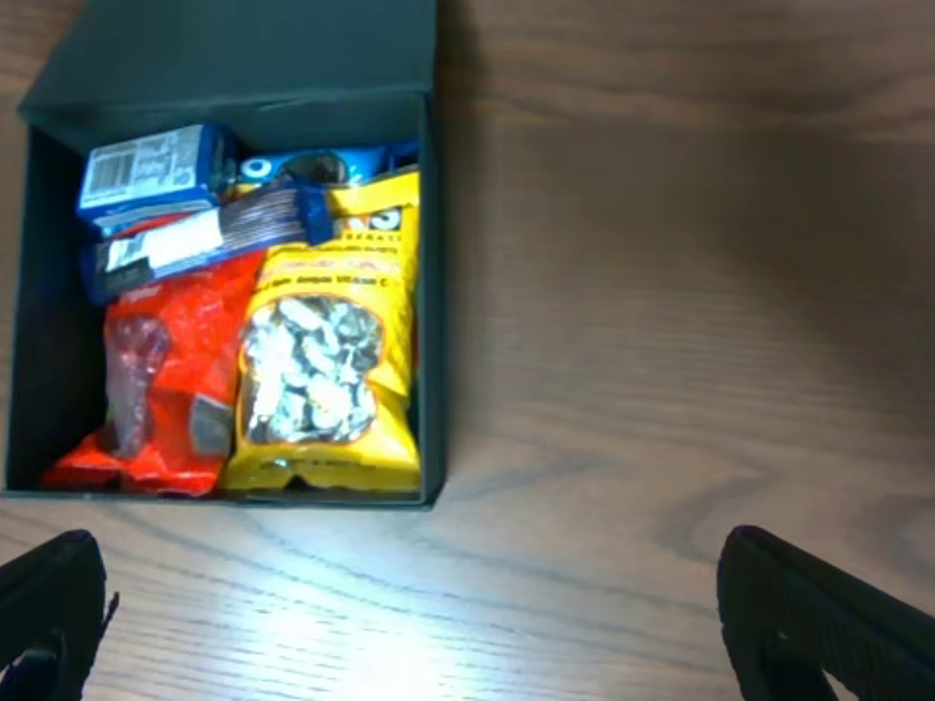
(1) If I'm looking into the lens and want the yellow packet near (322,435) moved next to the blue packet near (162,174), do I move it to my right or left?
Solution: Right
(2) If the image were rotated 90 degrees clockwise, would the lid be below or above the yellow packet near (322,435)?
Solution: Above
